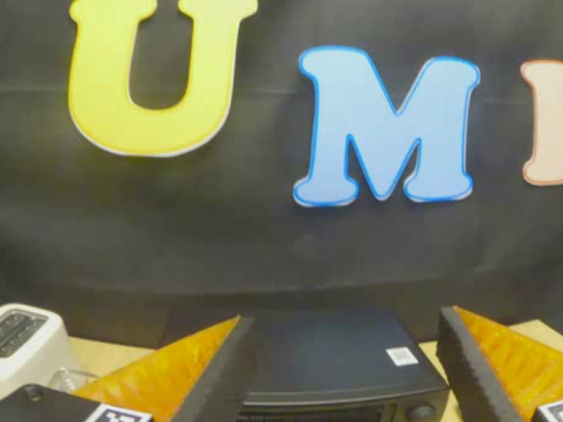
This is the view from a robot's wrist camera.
The camera's distance to the oven at [335, 390] is greater than its distance to point [479, 326] by 11.4 inches.
The distance between the lens and point [134, 287] is 28.5 inches.
The distance from the camera to point [242, 125] comes out to 26.2 inches.
